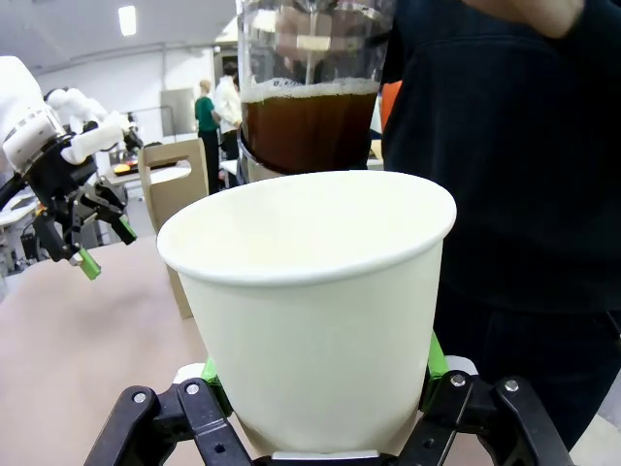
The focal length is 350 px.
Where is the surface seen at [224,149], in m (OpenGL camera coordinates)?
(-1.110, 1.158, -4.364)

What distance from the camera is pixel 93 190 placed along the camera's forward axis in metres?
0.414

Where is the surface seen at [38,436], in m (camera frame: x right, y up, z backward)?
(-0.271, -0.195, -0.233)

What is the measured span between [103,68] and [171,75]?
1.259 metres

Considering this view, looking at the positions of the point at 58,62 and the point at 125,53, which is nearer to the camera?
the point at 58,62

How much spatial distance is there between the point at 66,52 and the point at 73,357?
5738 millimetres

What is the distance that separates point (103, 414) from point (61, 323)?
235mm

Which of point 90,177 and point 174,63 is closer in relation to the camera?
point 90,177

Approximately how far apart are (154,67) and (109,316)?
20.317ft

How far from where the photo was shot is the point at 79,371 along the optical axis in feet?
1.102

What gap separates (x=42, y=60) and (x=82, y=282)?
559.6 cm

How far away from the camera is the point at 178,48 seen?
17.406 ft

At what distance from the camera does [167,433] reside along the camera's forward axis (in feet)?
0.294

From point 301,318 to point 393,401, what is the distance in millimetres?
41

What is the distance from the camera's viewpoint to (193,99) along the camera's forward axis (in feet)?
18.442

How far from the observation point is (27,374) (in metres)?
0.317

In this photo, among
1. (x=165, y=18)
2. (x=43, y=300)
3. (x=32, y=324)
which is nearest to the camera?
(x=32, y=324)

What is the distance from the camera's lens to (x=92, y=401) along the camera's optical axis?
29.3cm

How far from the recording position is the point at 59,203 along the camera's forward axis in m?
0.352

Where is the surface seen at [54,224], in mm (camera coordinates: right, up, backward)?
(-307, 18, -345)

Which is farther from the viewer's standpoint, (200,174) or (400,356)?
(200,174)

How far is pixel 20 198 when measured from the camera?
208.9 cm

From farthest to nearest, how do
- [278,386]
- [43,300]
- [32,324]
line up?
[43,300] → [32,324] → [278,386]
